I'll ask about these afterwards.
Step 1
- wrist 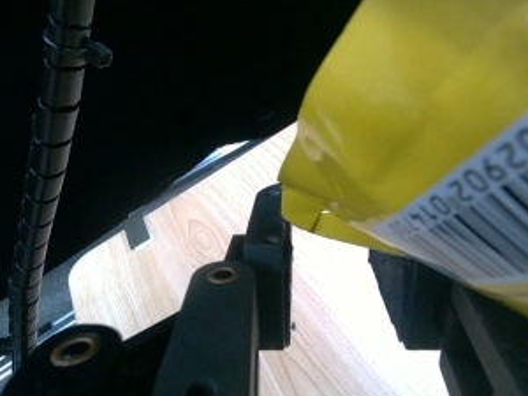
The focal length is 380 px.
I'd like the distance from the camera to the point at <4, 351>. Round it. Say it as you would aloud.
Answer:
Forty-seven inches
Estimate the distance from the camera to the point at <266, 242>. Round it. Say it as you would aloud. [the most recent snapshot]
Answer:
Three inches
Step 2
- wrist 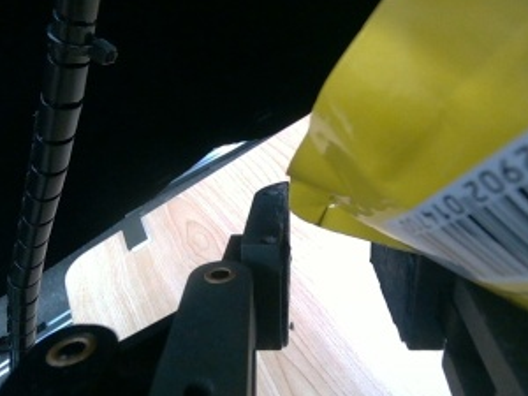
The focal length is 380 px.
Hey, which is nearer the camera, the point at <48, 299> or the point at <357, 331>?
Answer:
The point at <357, 331>
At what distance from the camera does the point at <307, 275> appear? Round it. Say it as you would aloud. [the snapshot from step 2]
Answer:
Twelve inches
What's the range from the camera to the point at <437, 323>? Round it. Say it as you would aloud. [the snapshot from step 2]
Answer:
Three inches
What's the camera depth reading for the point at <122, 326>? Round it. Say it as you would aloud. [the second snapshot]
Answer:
Thirteen inches
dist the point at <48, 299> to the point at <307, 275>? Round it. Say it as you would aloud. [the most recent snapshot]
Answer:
Fifty inches
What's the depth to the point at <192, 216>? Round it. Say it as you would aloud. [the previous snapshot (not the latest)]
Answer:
Fifteen inches
